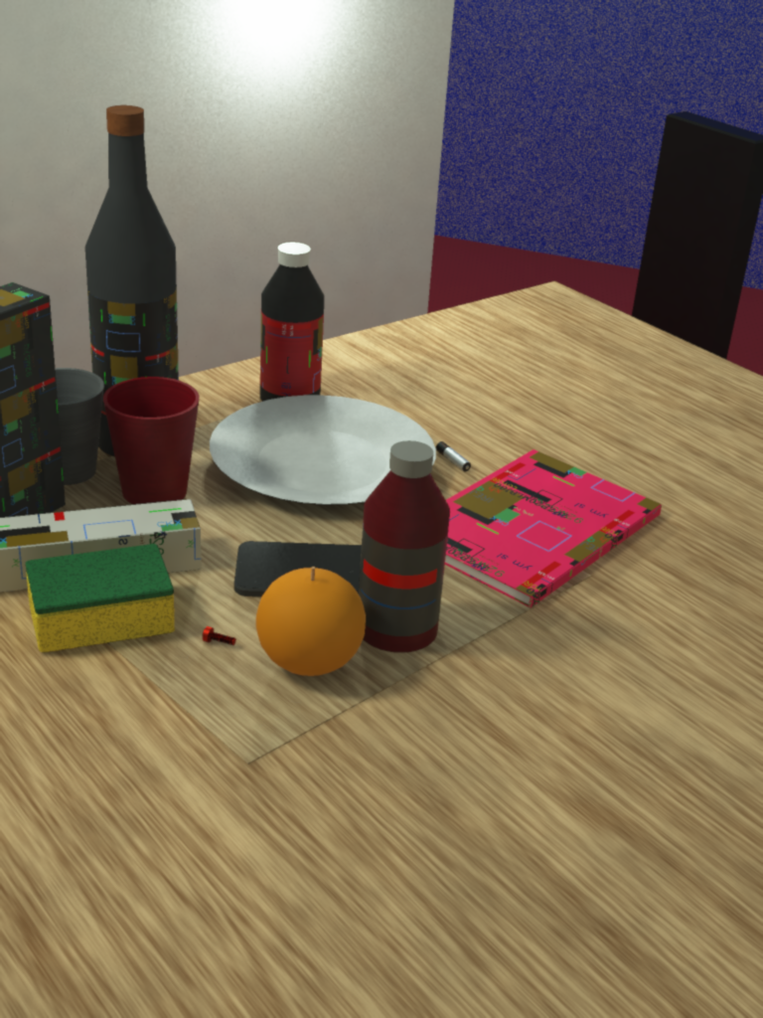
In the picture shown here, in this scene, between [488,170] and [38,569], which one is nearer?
[38,569]

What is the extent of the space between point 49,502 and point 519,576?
0.39 meters

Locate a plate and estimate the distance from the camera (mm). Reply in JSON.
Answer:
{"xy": [312, 446], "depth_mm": 1192}

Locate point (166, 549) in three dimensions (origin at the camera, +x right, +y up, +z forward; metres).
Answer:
(-0.167, -0.031, 0.996)

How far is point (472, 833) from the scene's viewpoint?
2.595 ft

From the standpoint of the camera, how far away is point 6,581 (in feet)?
3.18

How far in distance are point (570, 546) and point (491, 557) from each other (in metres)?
0.07

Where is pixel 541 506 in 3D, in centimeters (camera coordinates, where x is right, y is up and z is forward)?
(13.9, 0.2, 111.2)

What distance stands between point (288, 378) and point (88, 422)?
228mm

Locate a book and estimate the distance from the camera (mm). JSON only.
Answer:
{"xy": [538, 525], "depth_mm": 1084}

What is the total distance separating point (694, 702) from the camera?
914mm

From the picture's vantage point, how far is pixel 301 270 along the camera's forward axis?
120.7 centimetres

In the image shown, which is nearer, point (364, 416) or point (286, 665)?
point (286, 665)

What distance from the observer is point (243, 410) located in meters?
1.21

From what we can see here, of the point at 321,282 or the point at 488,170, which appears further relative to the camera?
the point at 488,170

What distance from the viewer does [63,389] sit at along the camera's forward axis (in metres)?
1.13

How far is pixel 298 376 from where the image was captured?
124.4 centimetres

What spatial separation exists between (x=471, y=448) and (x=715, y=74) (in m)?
3.04

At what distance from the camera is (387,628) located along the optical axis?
3.050 feet
